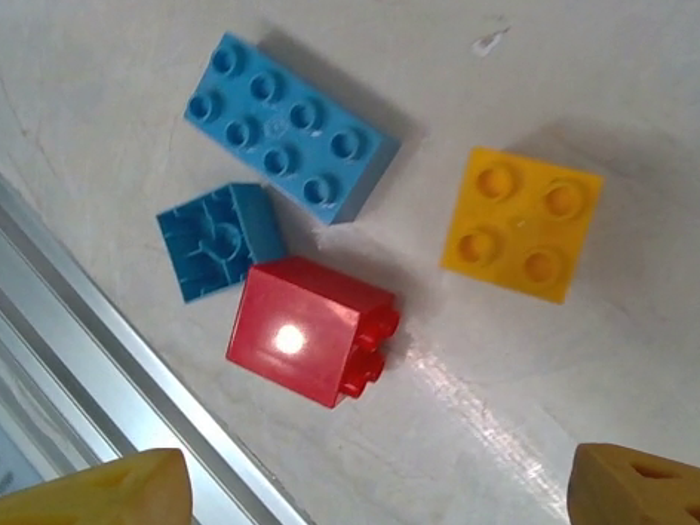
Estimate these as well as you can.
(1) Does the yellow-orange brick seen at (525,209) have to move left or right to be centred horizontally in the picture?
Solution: Left
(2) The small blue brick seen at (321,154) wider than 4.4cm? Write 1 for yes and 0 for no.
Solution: 0
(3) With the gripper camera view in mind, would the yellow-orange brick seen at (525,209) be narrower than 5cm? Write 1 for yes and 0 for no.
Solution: 1
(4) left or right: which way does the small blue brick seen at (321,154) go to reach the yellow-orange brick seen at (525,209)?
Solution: Right
